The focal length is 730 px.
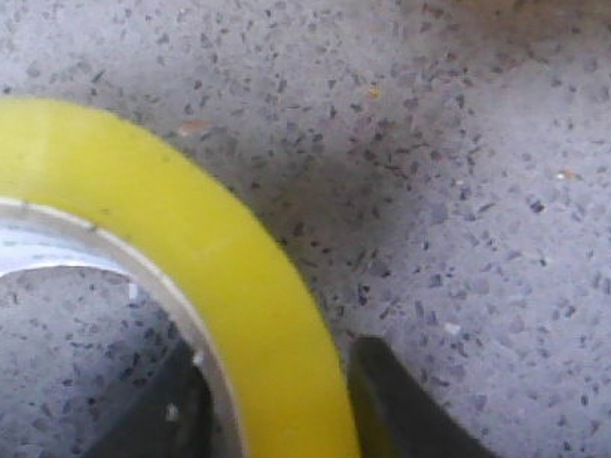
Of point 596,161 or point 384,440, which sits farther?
point 596,161

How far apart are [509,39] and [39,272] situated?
10.9cm

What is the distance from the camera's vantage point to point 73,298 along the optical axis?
149 mm

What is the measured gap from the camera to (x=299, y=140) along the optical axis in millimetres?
153

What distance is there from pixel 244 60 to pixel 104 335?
0.213 feet

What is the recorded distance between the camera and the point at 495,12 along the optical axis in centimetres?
15.6

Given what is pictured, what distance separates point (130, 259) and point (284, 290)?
21 mm

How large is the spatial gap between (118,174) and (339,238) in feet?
0.194

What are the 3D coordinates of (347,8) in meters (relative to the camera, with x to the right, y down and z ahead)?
(0.009, -0.048, 0.158)

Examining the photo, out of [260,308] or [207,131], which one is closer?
[260,308]

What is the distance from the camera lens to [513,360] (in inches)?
5.60

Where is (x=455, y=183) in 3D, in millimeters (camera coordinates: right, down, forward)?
(30, -9, 150)

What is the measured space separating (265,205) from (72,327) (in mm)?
46

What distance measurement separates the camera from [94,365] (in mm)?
146

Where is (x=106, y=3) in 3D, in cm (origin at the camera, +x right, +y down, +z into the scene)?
(-4.4, -5.0, 16.2)

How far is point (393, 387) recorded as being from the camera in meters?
0.095

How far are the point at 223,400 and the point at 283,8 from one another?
0.314 ft

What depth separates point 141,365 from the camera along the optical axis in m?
0.145

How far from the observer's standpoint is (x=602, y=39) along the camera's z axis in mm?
154

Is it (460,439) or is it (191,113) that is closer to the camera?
(460,439)

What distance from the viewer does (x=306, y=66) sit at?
6.15 inches
